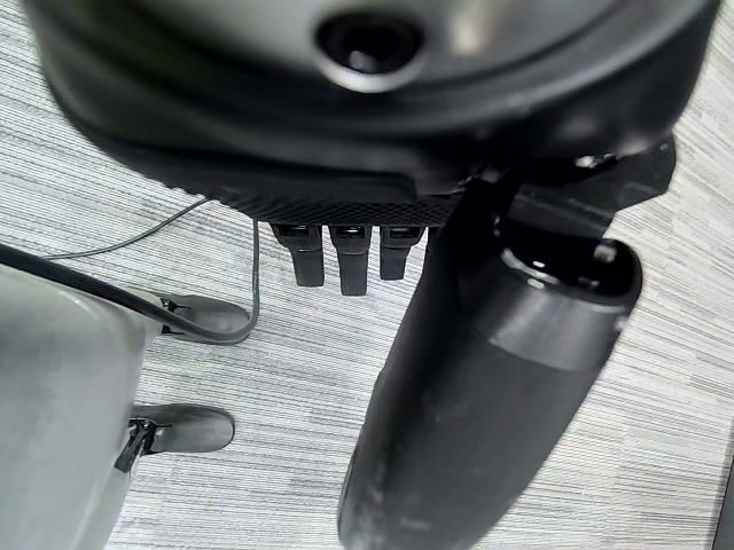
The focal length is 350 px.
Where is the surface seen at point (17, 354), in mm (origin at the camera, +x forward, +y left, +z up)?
(123, 130, -23)

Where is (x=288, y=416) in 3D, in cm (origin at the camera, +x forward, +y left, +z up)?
(59.5, 16.2, -21.6)

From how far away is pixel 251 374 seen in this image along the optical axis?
57.1 centimetres

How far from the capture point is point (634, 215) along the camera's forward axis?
840 millimetres

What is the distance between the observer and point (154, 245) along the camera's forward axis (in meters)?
0.52

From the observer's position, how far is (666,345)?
908 millimetres

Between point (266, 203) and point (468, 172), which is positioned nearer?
point (468, 172)

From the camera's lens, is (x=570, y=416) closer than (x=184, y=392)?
Yes

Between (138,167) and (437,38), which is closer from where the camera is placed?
(437,38)

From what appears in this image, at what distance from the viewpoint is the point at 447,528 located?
71 mm

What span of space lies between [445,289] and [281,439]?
2.025ft

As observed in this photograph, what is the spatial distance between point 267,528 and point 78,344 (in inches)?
23.09

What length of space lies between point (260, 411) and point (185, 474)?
0.14 m

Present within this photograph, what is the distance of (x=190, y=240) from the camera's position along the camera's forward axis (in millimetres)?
534

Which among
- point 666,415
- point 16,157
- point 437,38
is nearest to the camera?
point 437,38

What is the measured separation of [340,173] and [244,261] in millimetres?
544

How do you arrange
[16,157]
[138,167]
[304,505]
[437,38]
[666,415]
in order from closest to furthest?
1. [437,38]
2. [138,167]
3. [16,157]
4. [304,505]
5. [666,415]

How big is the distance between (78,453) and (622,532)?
1.20 meters

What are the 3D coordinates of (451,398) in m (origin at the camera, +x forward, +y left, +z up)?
(0.061, -0.012, -0.019)

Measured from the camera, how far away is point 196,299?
53.2 cm

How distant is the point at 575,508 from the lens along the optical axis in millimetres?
854

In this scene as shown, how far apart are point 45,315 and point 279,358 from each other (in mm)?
461

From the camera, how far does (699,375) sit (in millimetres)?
954
